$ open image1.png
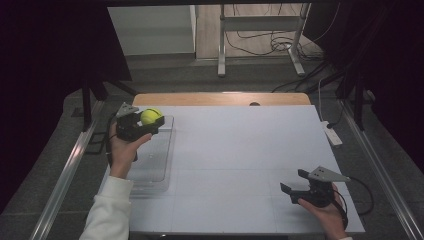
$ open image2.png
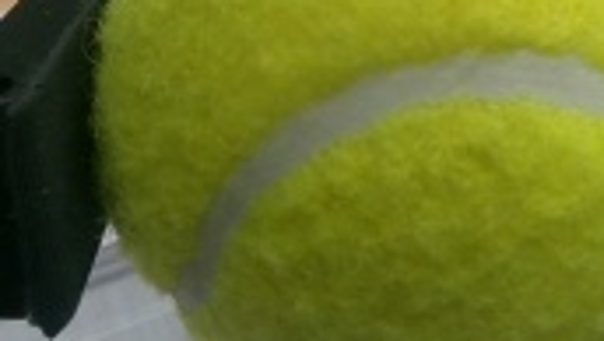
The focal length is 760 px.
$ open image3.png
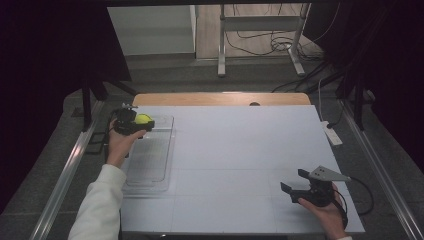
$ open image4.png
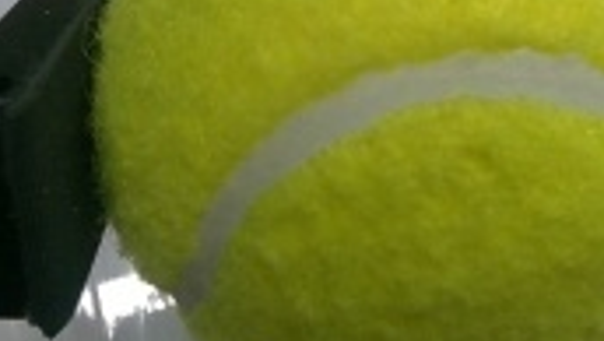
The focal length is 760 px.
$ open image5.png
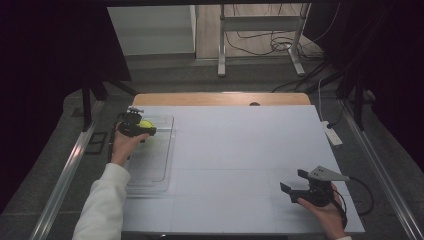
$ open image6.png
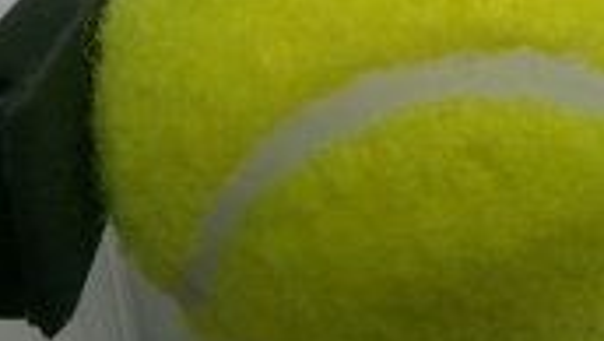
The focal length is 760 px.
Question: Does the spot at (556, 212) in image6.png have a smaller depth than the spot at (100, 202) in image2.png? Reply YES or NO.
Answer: YES

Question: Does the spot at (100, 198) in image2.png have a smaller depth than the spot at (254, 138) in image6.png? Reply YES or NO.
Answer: NO

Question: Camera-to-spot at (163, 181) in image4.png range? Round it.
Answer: 3 inches

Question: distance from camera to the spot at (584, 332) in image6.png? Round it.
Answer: 3 inches

